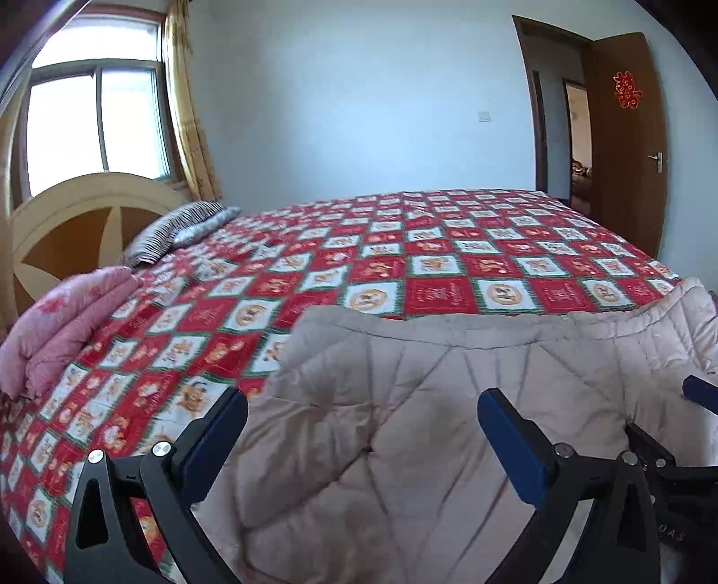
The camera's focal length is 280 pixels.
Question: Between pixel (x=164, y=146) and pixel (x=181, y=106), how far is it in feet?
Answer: Close to 1.0 ft.

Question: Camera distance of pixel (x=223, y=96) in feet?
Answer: I'd estimate 5.2 ft.

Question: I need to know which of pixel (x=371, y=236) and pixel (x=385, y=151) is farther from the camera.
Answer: Pixel (x=385, y=151), by depth.

